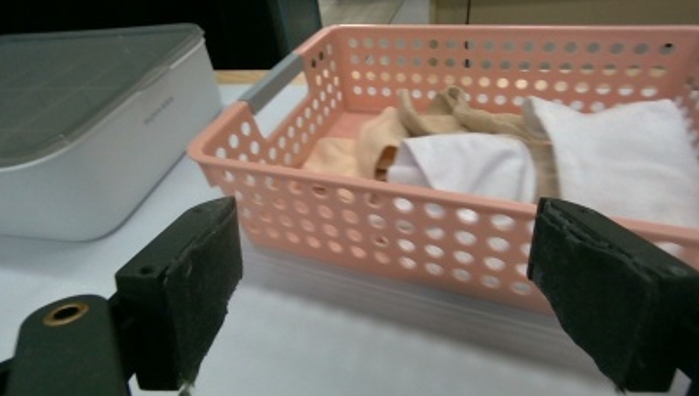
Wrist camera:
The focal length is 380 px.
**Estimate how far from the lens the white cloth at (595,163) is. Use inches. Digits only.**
8.2

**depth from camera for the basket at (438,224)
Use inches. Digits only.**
7.1

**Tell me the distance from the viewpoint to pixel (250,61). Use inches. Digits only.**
59.4

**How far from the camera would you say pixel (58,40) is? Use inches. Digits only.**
18.0

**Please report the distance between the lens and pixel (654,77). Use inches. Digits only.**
10.8

